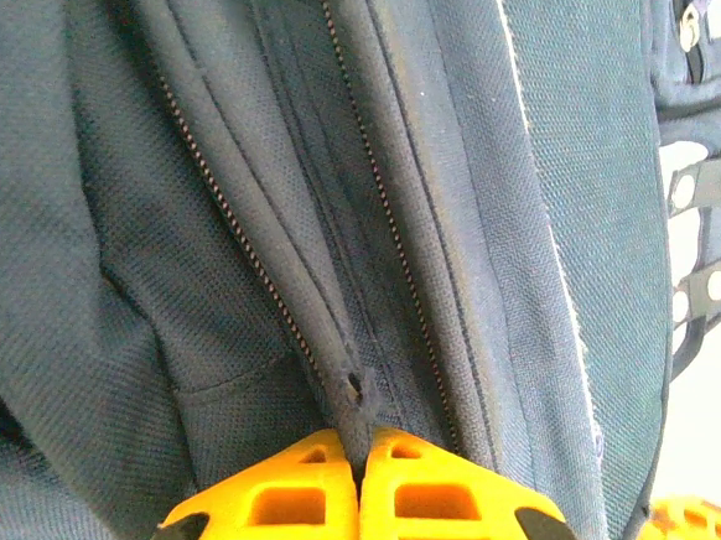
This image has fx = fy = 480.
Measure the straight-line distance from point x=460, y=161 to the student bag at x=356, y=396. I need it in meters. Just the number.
0.046
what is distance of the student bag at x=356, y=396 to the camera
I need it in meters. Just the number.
0.079
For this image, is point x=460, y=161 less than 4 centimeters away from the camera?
no
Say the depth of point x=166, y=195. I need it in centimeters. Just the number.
7.9
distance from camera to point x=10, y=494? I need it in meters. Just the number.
0.083
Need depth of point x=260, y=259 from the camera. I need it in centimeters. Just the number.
7.5
